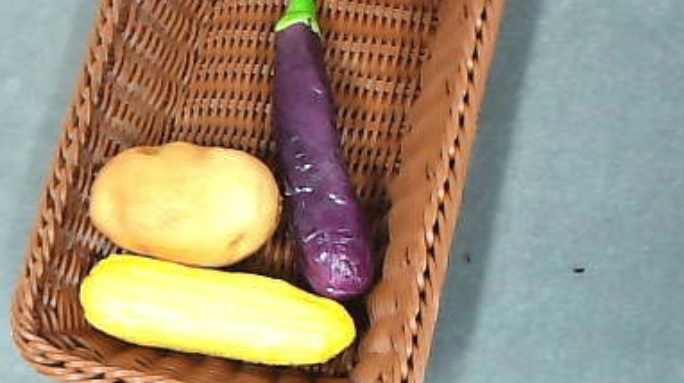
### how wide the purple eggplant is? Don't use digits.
Three centimetres.

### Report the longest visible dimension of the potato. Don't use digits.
Nine centimetres.

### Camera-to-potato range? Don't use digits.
Thirty-seven centimetres.

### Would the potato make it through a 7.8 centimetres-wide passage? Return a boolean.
True

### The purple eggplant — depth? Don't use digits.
Thirty-seven centimetres.

